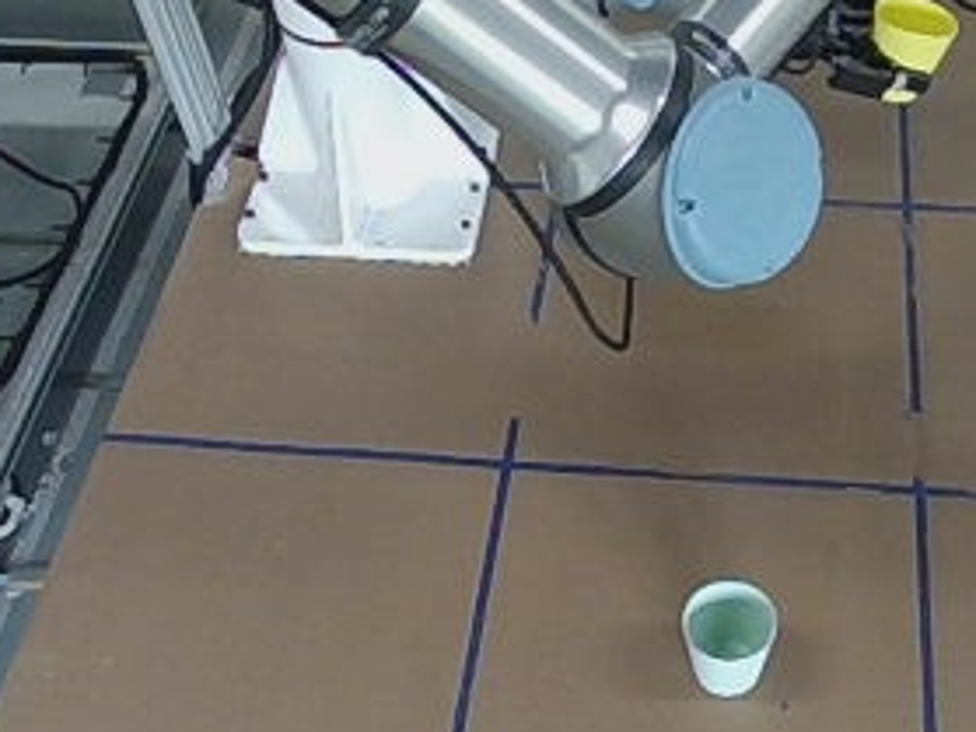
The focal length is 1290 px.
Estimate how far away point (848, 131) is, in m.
1.550
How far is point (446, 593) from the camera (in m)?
1.168
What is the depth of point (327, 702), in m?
1.107
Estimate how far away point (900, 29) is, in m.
1.272
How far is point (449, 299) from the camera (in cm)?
137.9
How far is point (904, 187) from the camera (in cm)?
149.2
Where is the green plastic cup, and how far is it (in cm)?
(729, 625), 111.8 cm
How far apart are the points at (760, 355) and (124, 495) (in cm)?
64.0
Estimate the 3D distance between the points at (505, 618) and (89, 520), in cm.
41.7
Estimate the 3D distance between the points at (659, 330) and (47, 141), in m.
1.879
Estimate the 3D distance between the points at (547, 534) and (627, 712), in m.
0.204
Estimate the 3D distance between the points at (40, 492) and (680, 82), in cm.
189.9
